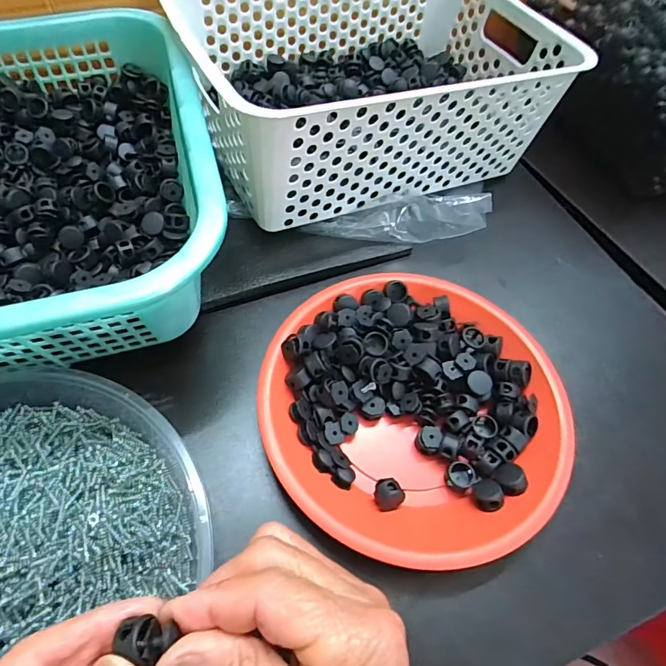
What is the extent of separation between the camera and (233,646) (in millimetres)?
163

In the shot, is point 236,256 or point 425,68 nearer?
point 236,256

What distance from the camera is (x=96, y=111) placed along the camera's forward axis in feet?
1.161

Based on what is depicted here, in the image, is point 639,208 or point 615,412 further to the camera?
point 639,208

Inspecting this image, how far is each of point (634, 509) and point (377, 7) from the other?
0.477 meters

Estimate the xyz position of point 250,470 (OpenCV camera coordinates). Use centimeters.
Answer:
(-5.4, 8.8, 28.6)

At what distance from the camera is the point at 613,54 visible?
413mm

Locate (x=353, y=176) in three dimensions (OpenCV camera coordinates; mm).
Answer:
(15, -123, 351)

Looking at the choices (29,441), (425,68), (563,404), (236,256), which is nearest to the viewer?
(29,441)

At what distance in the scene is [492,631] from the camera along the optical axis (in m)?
0.251

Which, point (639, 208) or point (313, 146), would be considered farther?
point (639, 208)

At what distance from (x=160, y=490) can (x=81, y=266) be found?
17.2 centimetres

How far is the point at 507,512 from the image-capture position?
0.266m

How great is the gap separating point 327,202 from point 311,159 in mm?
50

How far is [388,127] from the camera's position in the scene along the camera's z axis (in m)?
0.322

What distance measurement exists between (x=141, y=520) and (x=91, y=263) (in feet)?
0.607

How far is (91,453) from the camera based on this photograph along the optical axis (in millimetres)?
264

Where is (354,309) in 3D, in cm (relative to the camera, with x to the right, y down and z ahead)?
(1.5, -1.7, 32.3)

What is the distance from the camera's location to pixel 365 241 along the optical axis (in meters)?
0.380

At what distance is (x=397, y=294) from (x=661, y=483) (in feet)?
0.684

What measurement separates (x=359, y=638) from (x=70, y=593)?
0.539ft

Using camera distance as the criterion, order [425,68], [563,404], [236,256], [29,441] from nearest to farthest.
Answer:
[29,441] < [563,404] < [236,256] < [425,68]

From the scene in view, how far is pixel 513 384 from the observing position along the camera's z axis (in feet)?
1.003
